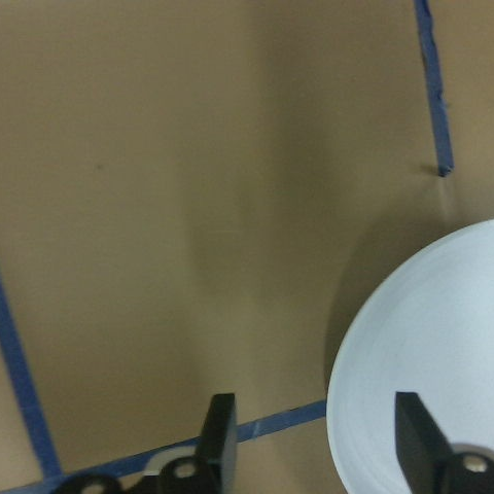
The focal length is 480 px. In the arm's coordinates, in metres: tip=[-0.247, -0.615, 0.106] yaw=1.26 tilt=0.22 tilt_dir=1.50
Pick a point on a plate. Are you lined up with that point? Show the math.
Plate: at (485, 324)
Spot straight below the gripper: (261, 344)
Gap right in the image ≈ 0.136 m
Gap up in the image ≈ 0.003 m
Image right, in the arm's axes = (cos(yaw), sin(yaw)) = (cos(1.26), sin(1.26)) = (0.306, 0.952)
Image up, in the arm's axes = (-sin(yaw), cos(yaw)) = (-0.952, 0.306)
Move = gap right × image right + gap up × image up = 0.136 × (0.306, 0.952) + 0.003 × (-0.952, 0.306) = (0.039, 0.130) m
Target = tip + move = (-0.247, -0.615) + (0.039, 0.130) = (-0.208, -0.485) m
Length of the move = √(0.039² + 0.130²) = 0.136 m
Lined up (within 0.02 m)? 0.136 ≥ 0.02, so no
